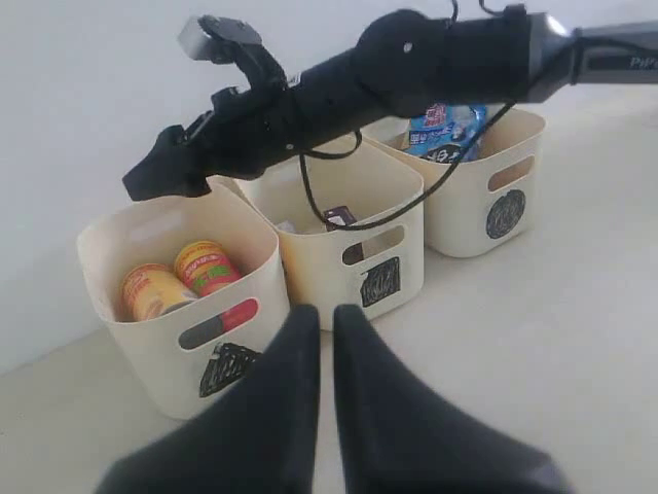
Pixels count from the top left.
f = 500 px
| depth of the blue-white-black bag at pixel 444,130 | 71.9 cm. |
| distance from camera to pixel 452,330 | 54.1 cm. |
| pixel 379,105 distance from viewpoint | 34.1 cm. |
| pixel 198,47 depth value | 36.3 cm. |
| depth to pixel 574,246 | 63.0 cm. |
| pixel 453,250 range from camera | 64.2 cm. |
